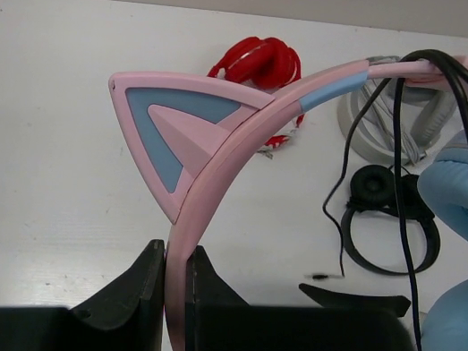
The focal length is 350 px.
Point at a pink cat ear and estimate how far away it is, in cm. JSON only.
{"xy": [176, 117], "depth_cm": 11.1}
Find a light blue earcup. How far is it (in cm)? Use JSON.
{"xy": [445, 188], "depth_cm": 13.4}
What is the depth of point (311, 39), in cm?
69.0
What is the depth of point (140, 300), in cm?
8.3
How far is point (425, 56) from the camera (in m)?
0.109
